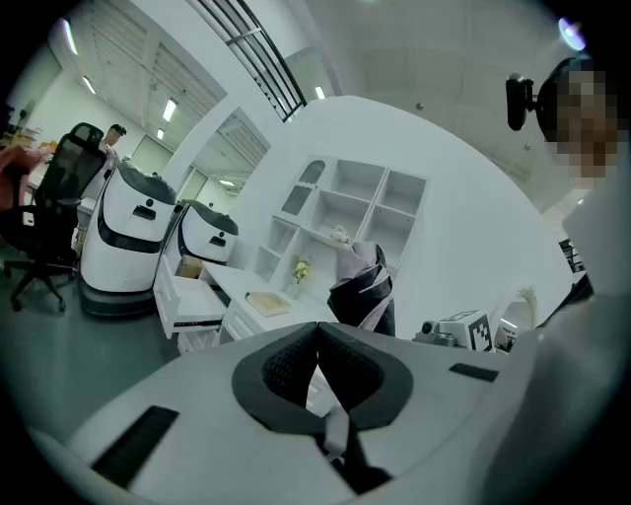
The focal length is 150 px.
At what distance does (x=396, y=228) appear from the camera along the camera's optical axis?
1037mm

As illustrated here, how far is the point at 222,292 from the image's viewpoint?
1022 millimetres

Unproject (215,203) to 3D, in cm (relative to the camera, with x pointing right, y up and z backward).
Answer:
(-456.6, 217.8, -580.5)

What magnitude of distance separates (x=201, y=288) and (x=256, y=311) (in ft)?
1.512

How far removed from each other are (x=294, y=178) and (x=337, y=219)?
21.16 inches

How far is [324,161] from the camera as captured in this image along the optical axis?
1169 millimetres

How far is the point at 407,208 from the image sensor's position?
105.4 cm

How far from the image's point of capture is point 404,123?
1274 mm

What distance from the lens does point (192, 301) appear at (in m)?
0.616

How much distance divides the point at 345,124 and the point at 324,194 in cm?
132.0

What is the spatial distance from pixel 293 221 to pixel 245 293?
613 mm

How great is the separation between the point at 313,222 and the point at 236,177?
5.260m

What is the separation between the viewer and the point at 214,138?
264.7cm

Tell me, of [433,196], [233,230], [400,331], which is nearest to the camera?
[400,331]

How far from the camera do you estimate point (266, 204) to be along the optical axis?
166.9cm

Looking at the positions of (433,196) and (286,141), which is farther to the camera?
(286,141)

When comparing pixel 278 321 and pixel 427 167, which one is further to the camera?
pixel 427 167

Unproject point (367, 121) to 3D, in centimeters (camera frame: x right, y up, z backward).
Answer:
(63.7, 164.3, -147.3)

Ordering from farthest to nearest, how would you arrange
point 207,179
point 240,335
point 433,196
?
point 207,179 → point 433,196 → point 240,335

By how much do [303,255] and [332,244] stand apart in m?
0.317

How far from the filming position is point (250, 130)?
1.837 metres

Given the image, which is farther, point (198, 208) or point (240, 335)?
point (198, 208)

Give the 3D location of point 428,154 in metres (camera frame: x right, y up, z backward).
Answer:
(1.080, 0.946, -1.089)
